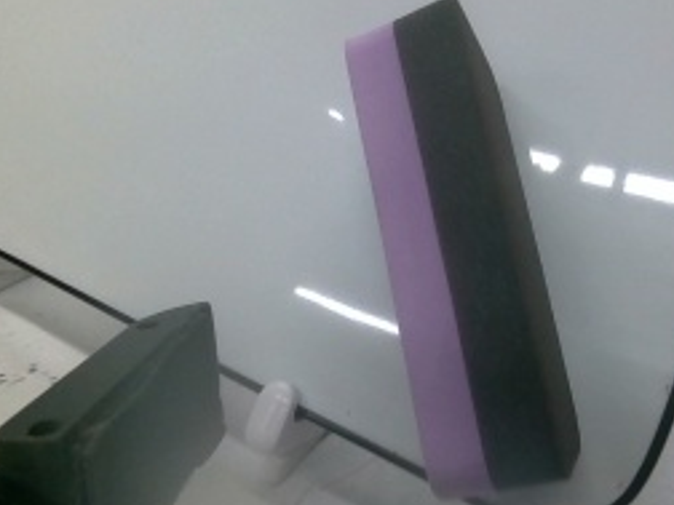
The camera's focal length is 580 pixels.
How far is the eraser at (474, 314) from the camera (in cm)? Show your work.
Actual size ≈ 10.6 cm
Edges: (414, 11), (510, 488)
Size in pixels = √((510 - 414)² + (488 - 11)²) = 487 px
Depth = focal length · actual size / size in pixels = 580 · 10.6 / 487 = 12.6 cm
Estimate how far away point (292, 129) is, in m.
0.19
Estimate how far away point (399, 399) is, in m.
0.17
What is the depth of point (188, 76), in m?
0.21
